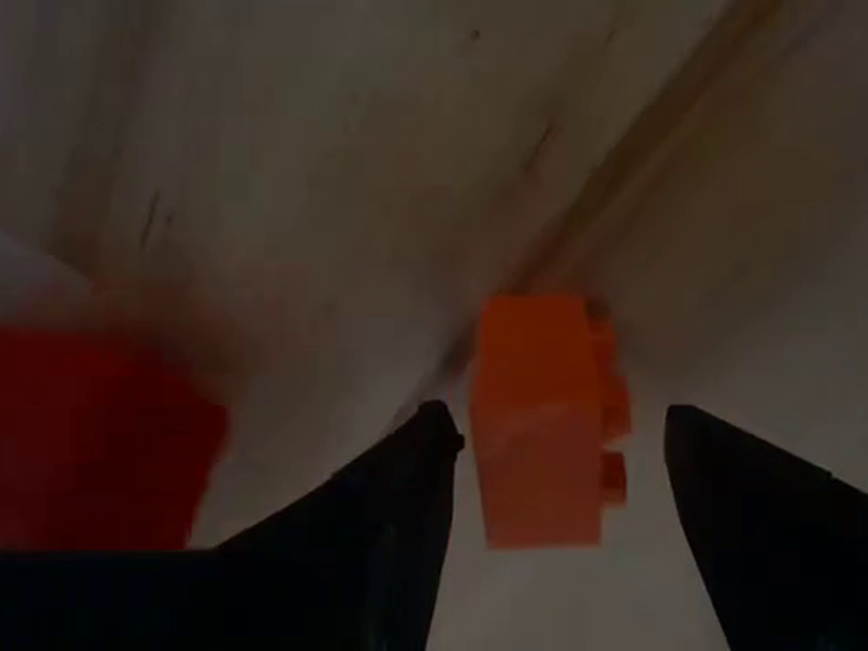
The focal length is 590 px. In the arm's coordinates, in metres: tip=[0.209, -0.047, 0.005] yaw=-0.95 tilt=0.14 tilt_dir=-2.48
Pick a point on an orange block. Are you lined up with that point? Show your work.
Orange block: at (548, 395)
Spot straight below the gripper: (568, 432)
Offset right in the image ~ -0.004 m
Offset up in the image ~ 0.018 m
Image right, in the arm's axes = (cos(yaw), sin(yaw)) = (cos(-0.95), sin(-0.95)) = (0.582, -0.813)
Image up, in the arm's axes = (-sin(yaw), cos(yaw)) = (0.813, 0.582)
Move = offset right * image right + offset up * image up = -0.004 * (0.582, -0.813) + 0.018 * (0.813, 0.582) = (0.012, 0.014) m
New position = tip + move = (0.209, -0.047) + (0.012, 0.014) = (0.221, -0.033) m
Length of the move = sqrt(0.012**2 + 0.014**2) = 0.018 m
Lined up (within 0.02 m)? 0.018 < 0.02, so yes
